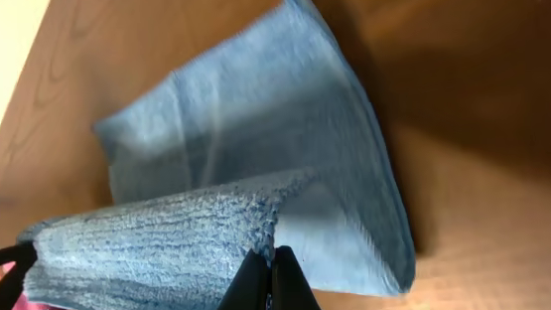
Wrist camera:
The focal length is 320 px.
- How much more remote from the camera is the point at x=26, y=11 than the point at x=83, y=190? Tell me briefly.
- 0.098 meters, approximately.
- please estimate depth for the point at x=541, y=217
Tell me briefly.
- The depth is 0.116 meters.
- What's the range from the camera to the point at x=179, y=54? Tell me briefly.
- Roughly 0.252 meters.
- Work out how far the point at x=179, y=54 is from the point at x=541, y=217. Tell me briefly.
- About 0.241 meters, straight-line.
